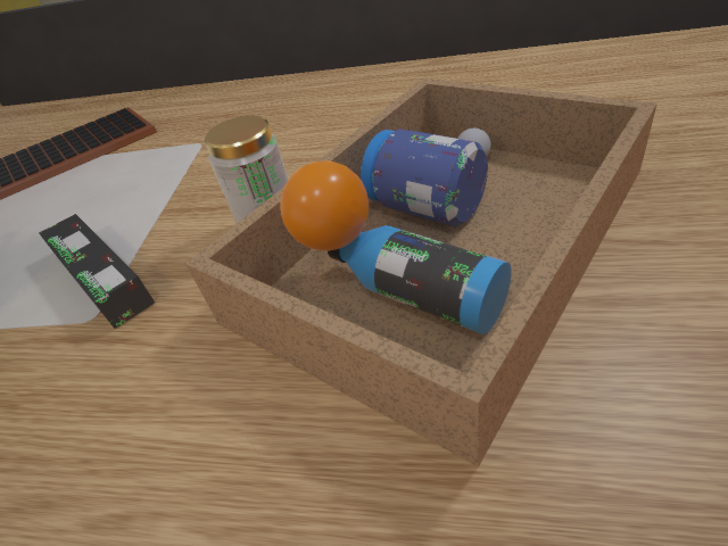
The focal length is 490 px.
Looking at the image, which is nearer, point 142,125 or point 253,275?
point 253,275

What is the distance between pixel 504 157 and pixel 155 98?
69.5 cm

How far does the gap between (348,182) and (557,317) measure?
197 mm

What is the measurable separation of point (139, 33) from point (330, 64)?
390 mm

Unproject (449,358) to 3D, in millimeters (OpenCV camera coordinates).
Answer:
(66, 66, 375)

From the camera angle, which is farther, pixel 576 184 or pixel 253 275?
pixel 576 184

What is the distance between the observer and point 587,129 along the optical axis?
1.667 feet

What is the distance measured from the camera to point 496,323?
393 mm

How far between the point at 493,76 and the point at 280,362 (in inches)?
22.91

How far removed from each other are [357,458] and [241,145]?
0.950 ft

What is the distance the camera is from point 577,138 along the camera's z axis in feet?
1.709

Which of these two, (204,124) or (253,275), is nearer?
(253,275)

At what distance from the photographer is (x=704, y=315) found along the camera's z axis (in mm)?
371

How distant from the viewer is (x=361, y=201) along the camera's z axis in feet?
1.296

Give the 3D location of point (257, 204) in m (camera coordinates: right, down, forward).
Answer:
(-0.106, -0.068, 0.484)

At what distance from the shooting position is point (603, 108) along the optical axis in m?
0.486

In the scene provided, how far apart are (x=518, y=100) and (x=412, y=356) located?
36.7cm

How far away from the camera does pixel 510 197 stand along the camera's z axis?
1.688 ft

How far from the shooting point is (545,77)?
72.1 cm

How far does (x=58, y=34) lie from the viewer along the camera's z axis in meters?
1.001

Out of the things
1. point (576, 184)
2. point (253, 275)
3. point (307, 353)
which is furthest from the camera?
point (576, 184)

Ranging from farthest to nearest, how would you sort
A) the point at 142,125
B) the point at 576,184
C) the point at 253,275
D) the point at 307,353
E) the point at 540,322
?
the point at 142,125
the point at 576,184
the point at 253,275
the point at 307,353
the point at 540,322

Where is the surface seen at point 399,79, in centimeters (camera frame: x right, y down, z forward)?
(5.9, -32.2, 80.7)
